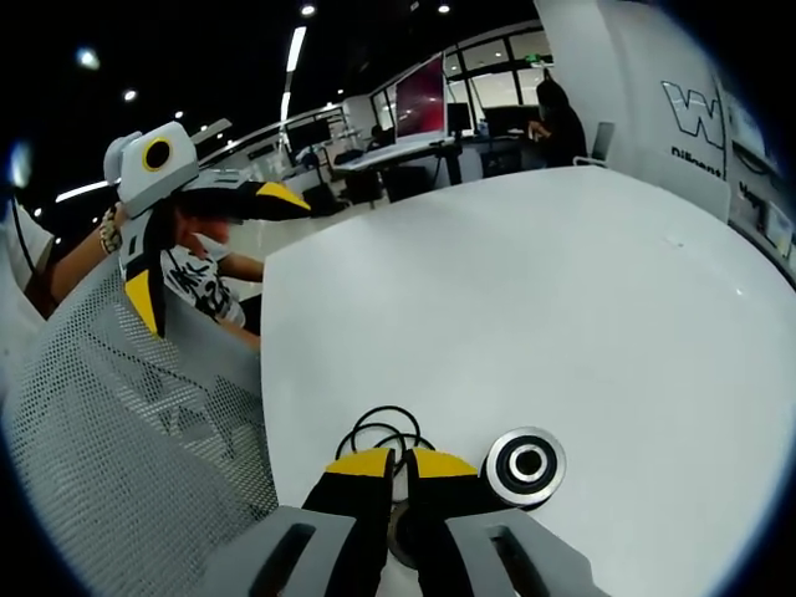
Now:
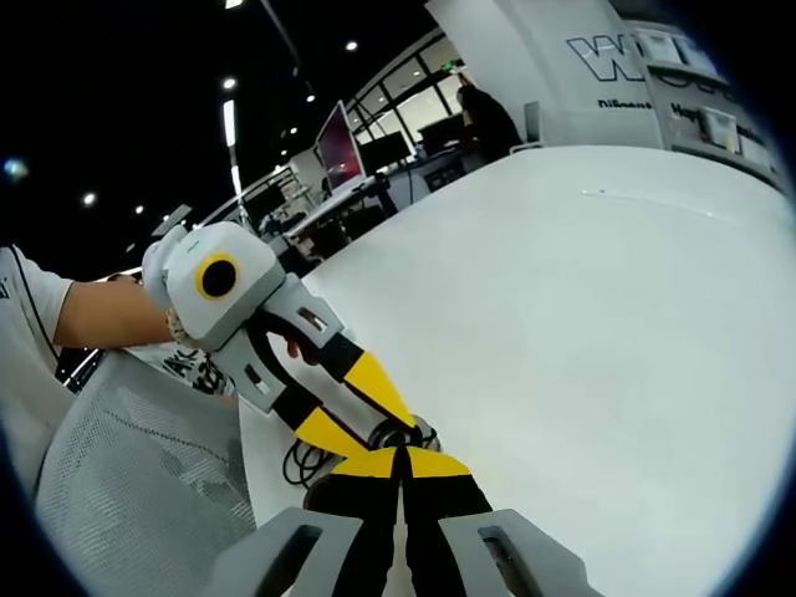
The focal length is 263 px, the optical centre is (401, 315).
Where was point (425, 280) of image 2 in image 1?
[514, 267]
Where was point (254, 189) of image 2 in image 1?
[299, 120]
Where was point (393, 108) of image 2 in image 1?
[464, 80]
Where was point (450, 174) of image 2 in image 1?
[505, 160]
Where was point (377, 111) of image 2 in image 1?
[448, 77]
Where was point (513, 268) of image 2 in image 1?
[605, 289]
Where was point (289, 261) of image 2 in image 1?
[316, 196]
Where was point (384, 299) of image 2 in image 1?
[465, 272]
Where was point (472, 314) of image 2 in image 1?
[570, 324]
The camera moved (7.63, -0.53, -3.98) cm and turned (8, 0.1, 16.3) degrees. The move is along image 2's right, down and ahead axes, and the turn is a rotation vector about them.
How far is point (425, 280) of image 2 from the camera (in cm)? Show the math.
Same point in image 1: (514, 267)
Lens distortion: too large to triangulate
Estimated depth ~ 30.3 cm
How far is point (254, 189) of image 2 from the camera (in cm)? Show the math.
Same point in image 1: (299, 120)
Lens distortion: too large to triangulate
Estimated depth ~ 384.6 cm
